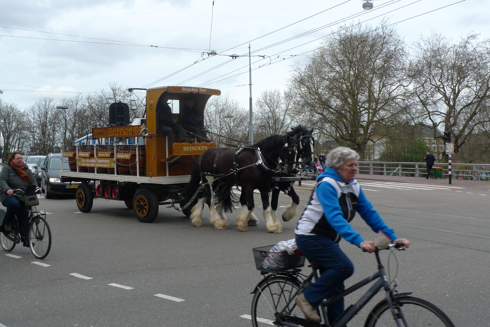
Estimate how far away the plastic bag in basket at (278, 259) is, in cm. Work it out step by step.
Edges: (293, 238), (270, 269)
Physical size ≈ 29.2 cm
Size in pixels = √((293 − 270)² + (269 − 238)²) = 39 px
Focal length ≈ 490 px
Distance = focal length × physical size / size in pixels = 490 × 29.2 / 39 = 366.9 cm
